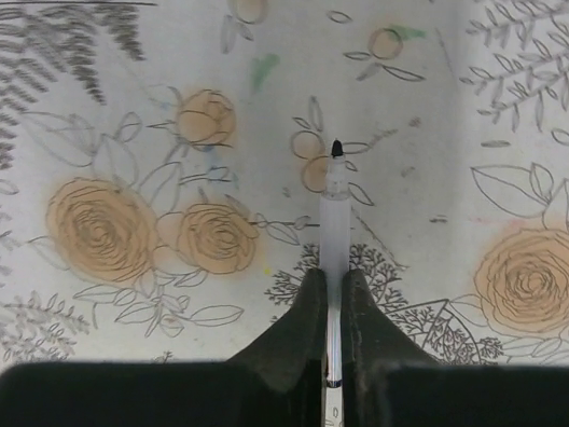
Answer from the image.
What's the distance from my viewpoint to point (x=213, y=49) (m)? Just the number. Answer: 0.138
Between point (x=357, y=307) and point (x=13, y=284), which is nearer the lens? Answer: point (x=357, y=307)
distance from camera to point (x=22, y=361) (m)? Just the number. Answer: 0.200
Point (x=154, y=38) to point (x=236, y=264), how far (m)? Just the number. Answer: 0.075
Which object, point (x=154, y=38) or point (x=236, y=264), has more distance to the camera? Answer: point (x=236, y=264)
Give me the direct distance from point (x=357, y=307) to point (x=213, y=49). Give it in m. Just the number. Answer: 0.084
Say how far point (x=22, y=361) is from point (x=13, y=284). Give it in m. Just the number. Answer: 0.038
Can you tell how far point (x=527, y=49) is from the camera (m)? Just the number. Answer: 0.119
